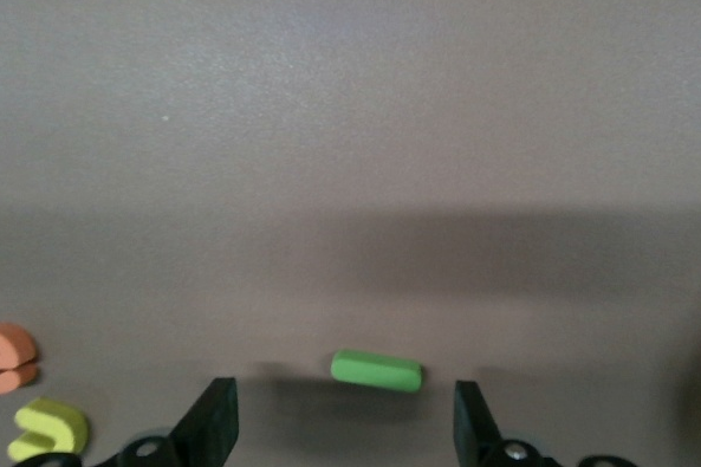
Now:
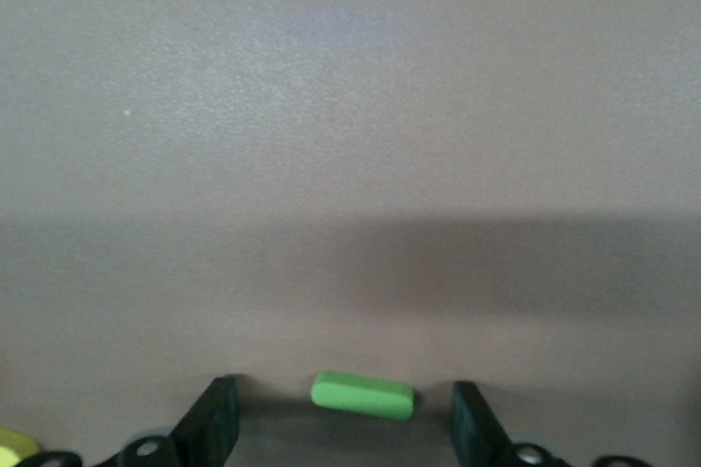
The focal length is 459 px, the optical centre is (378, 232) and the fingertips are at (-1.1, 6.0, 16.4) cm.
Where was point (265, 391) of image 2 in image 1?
[289, 368]
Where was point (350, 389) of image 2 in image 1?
[365, 365]
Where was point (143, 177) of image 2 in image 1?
[179, 176]
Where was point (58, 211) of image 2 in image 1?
[102, 206]
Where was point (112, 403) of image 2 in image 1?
[150, 380]
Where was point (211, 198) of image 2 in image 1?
[240, 195]
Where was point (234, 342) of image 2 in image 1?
[260, 324]
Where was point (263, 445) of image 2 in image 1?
[286, 415]
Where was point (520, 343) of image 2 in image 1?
[516, 326]
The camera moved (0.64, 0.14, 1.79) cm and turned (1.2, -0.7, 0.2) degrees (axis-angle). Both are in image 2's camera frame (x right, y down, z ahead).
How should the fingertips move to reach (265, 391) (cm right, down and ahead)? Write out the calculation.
Match in image 1: (289, 368)
Lens distortion: small
Without the rotation = (289, 368) rotated by (-1.2, 0.7, -0.2) degrees = (295, 379)
Shift in x = 295 - 265 = 30 px
Pixels from centre = 295 - 378 = -83 px
Depth = (focal length · move right - pixels from centre · move ahead) / shift = (459 · 0.64 - (-83) · 1.79) / 30 = (293.76 - (-148.57)) / 30 = 442.33 / 30 = 14.7 cm
Right of the camera = (x - centre x) · depth / focal length = (265 - 378) · 14.7 / 459 = -3.6 cm
Down from the camera = (y - centre y) · depth / focal length = (391 - 232) · 14.7 / 459 = 5.1 cm
From the fingertips = (right, down, depth) - fingertips = (-3.6, 5.1, 14.7) - (-1.1, 6.0, 16.4) = (-2.5, -0.9, -1.7) cm
If I closed now, would that point be between the fingertips? maybe
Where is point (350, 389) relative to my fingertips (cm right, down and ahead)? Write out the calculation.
Match in image 1: (365, 365)
Lens distortion: small
Without the rotation = (365, 365) rotated by (-1.2, 0.7, -0.2) degrees = (371, 375)
Shift in x = 371 - 350 = 21 px
Pixels from centre = 371 - 378 = -7 px
Depth = (focal length · move right - pixels from centre · move ahead) / shift = (459 · 0.64 - (-7) · 1.79) / 21 = (293.76 - (-12.53)) / 21 = 306.29 / 21 = 14.6 cm
Right of the camera = (x - centre x) · depth / focal length = (350 - 378) · 14.6 / 459 = -0.9 cm
Down from the camera = (y - centre y) · depth / focal length = (389 - 232) · 14.6 / 459 = 5.0 cm
From the fingertips = (right, down, depth) - fingertips = (-0.9, 5.0, 14.6) - (-1.1, 6.0, 16.4) = (0.2, -1.0, -1.8) cm
If I closed now, would that point be between the fingertips? maybe
